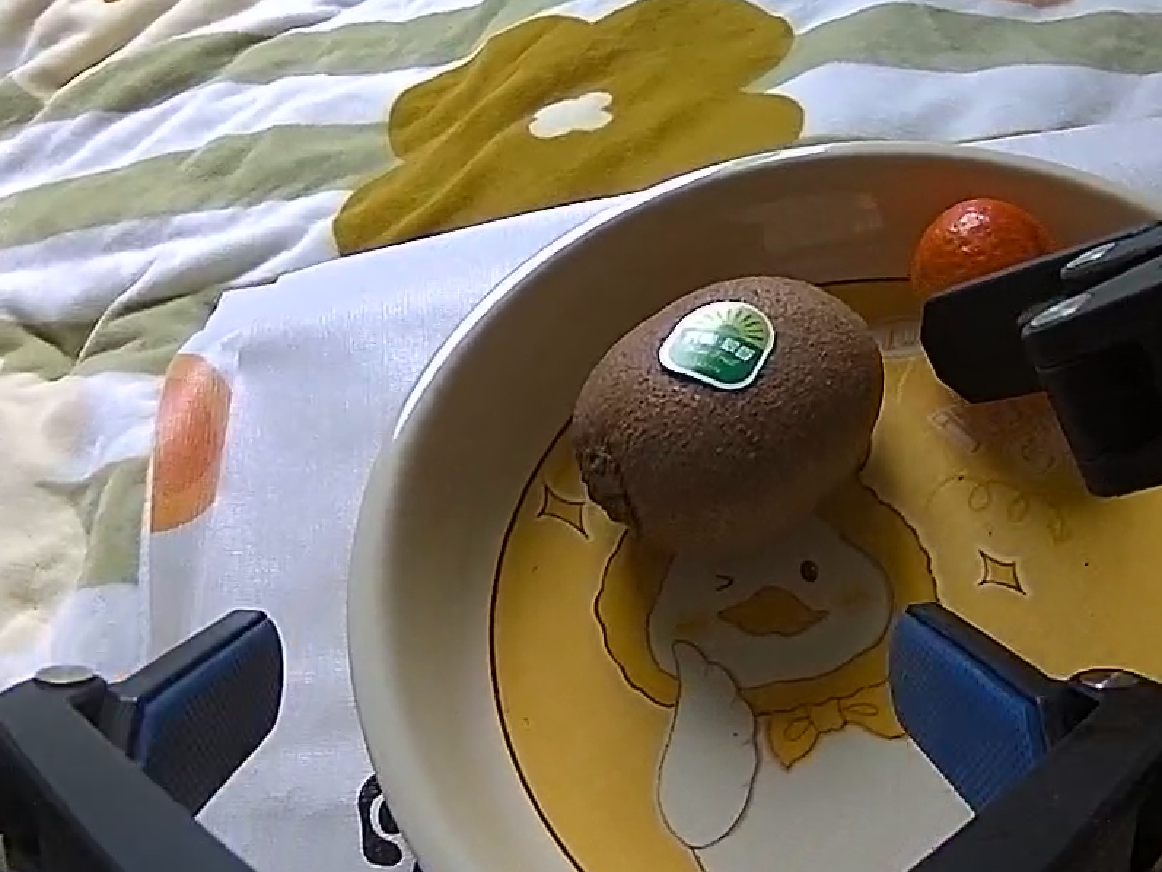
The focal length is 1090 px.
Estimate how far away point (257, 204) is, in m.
0.612
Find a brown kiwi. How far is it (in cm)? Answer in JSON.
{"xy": [704, 468], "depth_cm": 17.8}
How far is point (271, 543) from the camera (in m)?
0.217
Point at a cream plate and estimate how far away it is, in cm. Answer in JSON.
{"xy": [607, 731], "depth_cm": 18.0}
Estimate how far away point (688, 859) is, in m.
0.163
